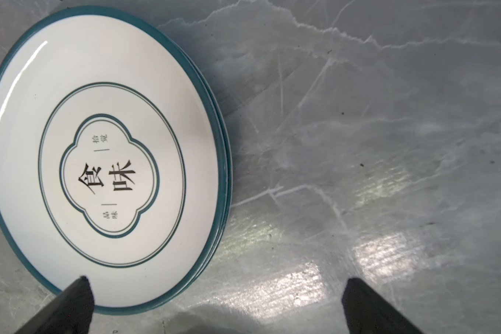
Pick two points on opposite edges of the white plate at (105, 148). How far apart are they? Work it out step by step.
Real size: about 17.4 cm
Opposite edges: (95, 6), (118, 313)
Size in the image = sqrt((118 - 95)^2 + (313 - 6)^2) = 308 px
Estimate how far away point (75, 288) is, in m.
0.083
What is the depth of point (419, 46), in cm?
12.5
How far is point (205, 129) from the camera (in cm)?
13.2
